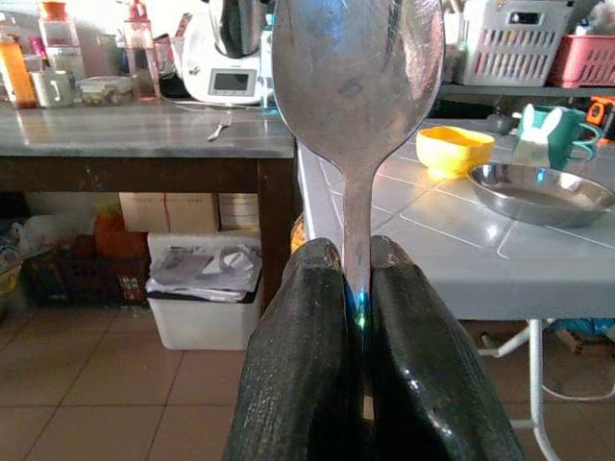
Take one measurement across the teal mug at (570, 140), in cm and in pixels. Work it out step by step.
Real size ≈ 6.3 cm
Edge pixels: (550, 134), (595, 149)
Size in pixels = √((595 - 550)² + (149 - 134)²) = 47 px
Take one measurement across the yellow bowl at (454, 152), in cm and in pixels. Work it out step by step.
Real size ≈ 9.8 cm
Edge pixels: (417, 152), (491, 152)
Size in pixels = 491 - 417 = 74 px
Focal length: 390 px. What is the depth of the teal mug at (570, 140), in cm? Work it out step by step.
Distance = focal length · real size / size in pixels = 390 · 6.3 / 47 = 52.3 cm
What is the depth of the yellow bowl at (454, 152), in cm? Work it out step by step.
Distance = focal length · real size / size in pixels = 390 · 9.8 / 74 = 51.6 cm
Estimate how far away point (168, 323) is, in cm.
115.7
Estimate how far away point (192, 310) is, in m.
1.118
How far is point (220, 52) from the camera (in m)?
1.055
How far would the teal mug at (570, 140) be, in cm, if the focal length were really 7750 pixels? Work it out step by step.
Distance = focal length · real size / size in pixels = 7750 · 6.3 / 47 = 1038.8 cm
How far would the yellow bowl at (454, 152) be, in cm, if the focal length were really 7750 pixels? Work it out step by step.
Distance = focal length · real size / size in pixels = 7750 · 9.8 / 74 = 1026.4 cm
